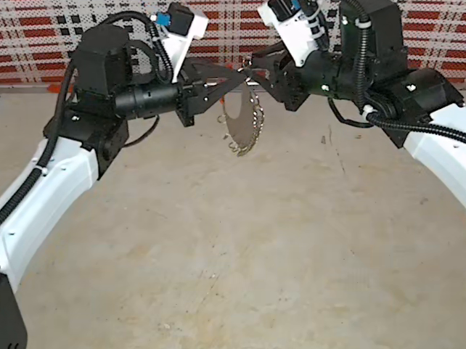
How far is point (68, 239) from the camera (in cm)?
99.5
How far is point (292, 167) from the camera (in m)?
1.102
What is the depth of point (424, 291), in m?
0.920
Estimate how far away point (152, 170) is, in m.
1.105
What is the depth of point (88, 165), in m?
0.589
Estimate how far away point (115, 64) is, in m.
0.624
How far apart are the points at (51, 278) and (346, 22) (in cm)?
67.8
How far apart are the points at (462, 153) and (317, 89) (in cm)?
20.3
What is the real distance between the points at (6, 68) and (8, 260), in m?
0.878
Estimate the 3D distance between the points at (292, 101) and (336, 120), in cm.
6.5
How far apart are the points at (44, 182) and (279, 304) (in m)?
0.520
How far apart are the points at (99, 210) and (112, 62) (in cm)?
48.9
